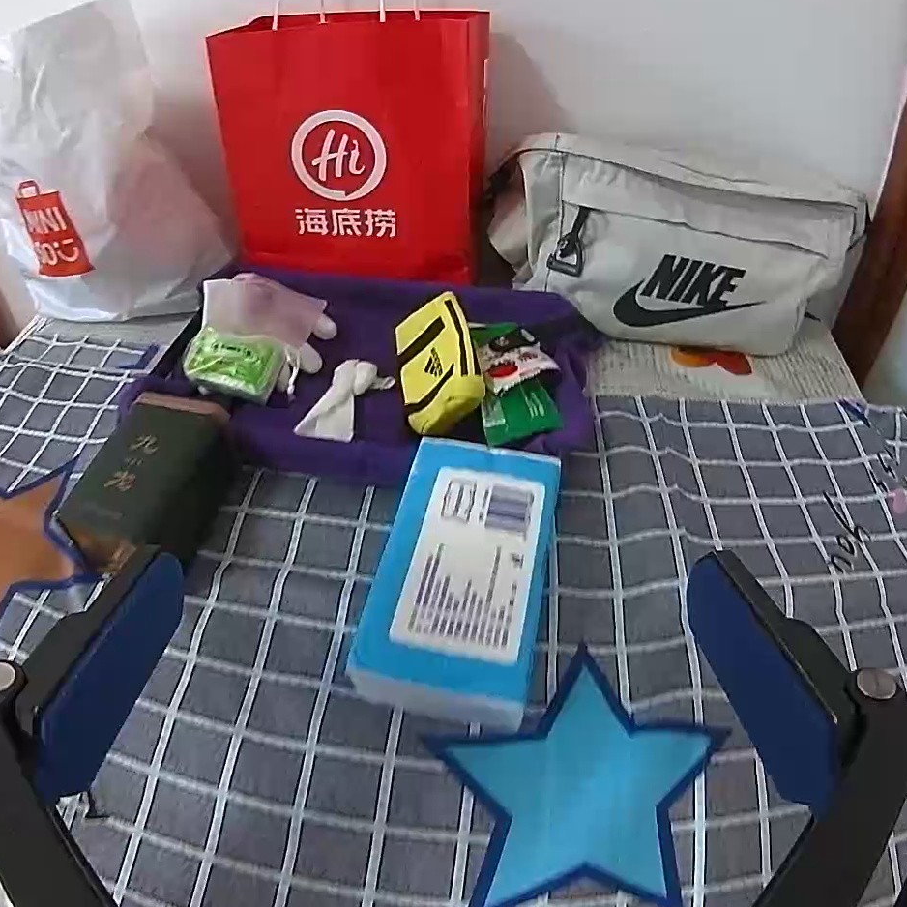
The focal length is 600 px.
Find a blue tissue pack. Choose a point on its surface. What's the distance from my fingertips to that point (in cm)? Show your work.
Where the fingertips would meet: pixel (441, 545), depth: about 12.9 cm
Blue tissue pack: pixel (457, 574), depth: about 29.9 cm
Ahead = object depth - fingertip depth = 29.9 - 12.9 = 17.0 cm
Right of the fingertips: about 1.0 cm
Down from the fingertips: about 6.4 cm
Straight-line distance = sqrt(ahead^2 + right^2 + down^2) = sqrt(17.0^2 + 1.0^2 + 6.4^2) = 18.2 cm
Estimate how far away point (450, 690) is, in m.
0.255
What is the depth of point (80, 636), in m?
0.074
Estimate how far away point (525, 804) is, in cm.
24.9
